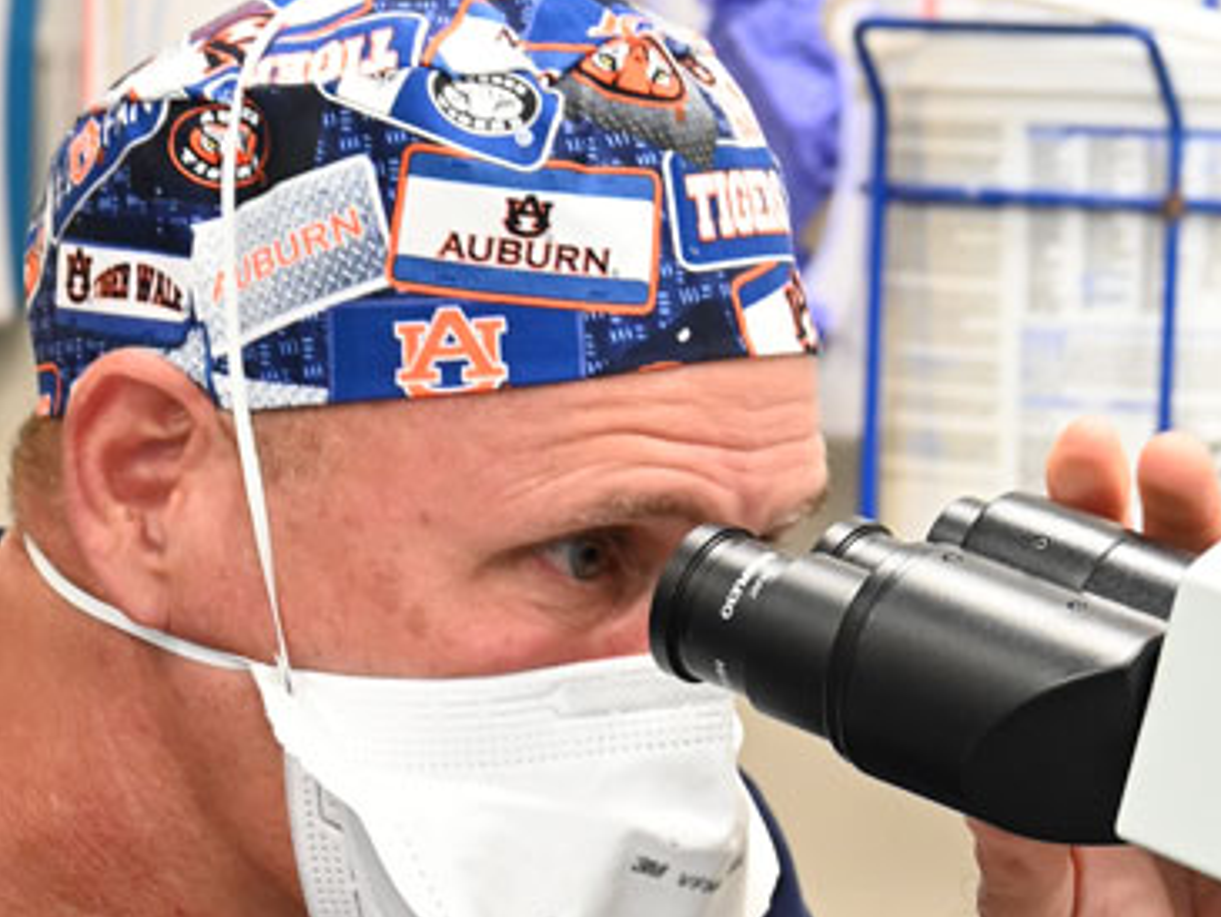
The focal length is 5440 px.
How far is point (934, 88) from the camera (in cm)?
221.8
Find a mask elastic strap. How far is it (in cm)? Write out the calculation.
Pixel: (239, 339)
Endpoints: (272, 18), (286, 687)
Span in the image = √((286 − 272)² + (687 − 18)²) = 669 px
Physical span ≈ 19.3 cm
Depth = focal length × physical span ÷ span in the image = 5440 × 19.3 ÷ 669 = 156.9 cm
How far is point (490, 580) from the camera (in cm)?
156.1
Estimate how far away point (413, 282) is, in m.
1.542
